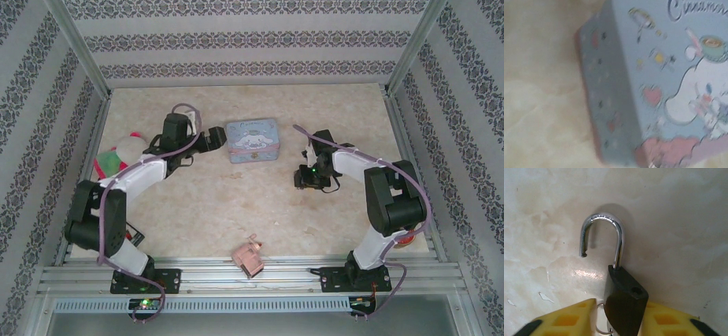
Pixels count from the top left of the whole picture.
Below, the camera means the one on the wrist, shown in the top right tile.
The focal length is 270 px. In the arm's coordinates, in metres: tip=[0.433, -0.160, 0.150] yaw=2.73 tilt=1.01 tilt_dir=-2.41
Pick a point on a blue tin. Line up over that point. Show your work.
Blue tin: pixel (687, 78)
Spot straight below the gripper: (528, 156)
Offset right in the image ≈ 0.087 m
Offset up in the image ≈ 0.053 m
Image right, in the arm's axes = (cos(yaw), sin(yaw)) = (cos(2.73), sin(2.73)) = (-0.916, 0.400)
Image up, in the arm's axes = (-sin(yaw), cos(yaw)) = (-0.400, -0.916)
Move = offset right * image right + offset up * image up = 0.087 * (-0.916, 0.400) + 0.053 * (-0.400, -0.916) = (-0.101, -0.014) m
Target = tip + move = (0.433, -0.160) + (-0.101, -0.014) = (0.332, -0.174) m
Length of the move = sqrt((-0.101)^2 + (-0.014)^2) = 0.102 m
Lined up to begin with (within 0.02 m)? 0.102 >= 0.02, so no
